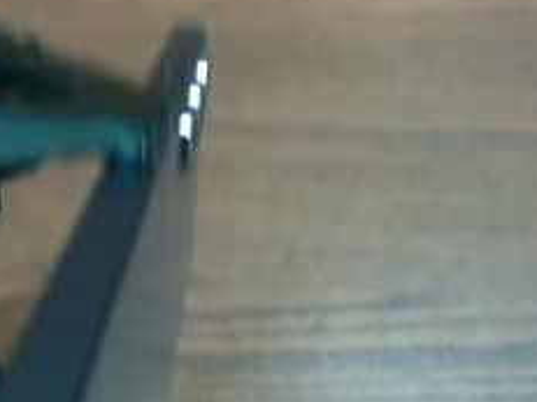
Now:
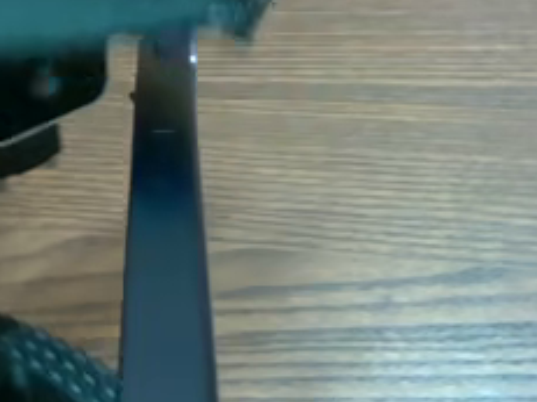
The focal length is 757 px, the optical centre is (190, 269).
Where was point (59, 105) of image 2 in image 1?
moved
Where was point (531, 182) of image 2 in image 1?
[454, 217]
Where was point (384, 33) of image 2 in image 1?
[322, 76]
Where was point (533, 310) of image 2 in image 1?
[454, 335]
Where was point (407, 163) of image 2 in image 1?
[342, 198]
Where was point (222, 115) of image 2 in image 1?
hidden
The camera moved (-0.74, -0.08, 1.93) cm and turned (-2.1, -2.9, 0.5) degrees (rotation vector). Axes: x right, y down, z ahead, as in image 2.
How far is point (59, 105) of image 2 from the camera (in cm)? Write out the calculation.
In image 1: it moved, so can't triangulate
Depth ≈ 19.8 cm
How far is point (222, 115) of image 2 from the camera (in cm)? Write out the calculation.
In image 1: hidden, so can't triangulate
Depth ≈ 38.1 cm
